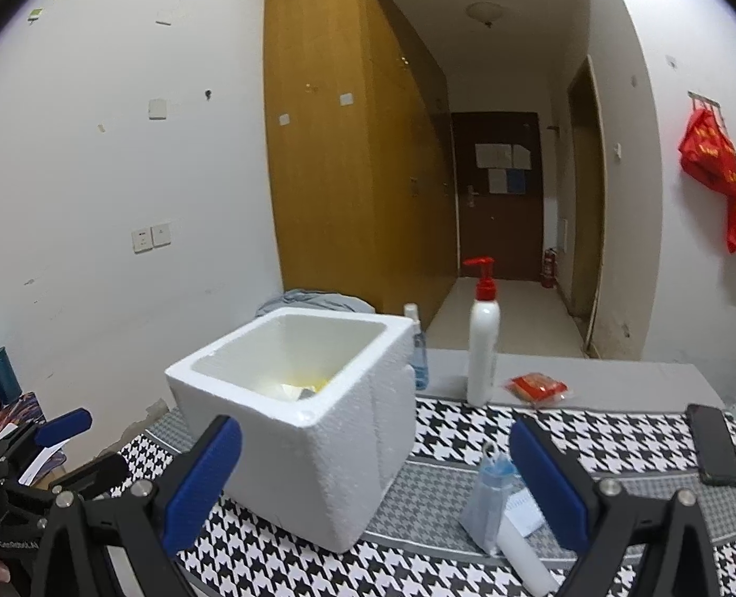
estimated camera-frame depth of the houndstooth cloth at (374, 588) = 7.2 in
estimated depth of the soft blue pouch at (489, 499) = 7.9 in
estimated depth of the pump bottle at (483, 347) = 15.1 in
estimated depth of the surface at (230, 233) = 55.2 in
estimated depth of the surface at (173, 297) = 44.5 in
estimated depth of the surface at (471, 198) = 142.0 in
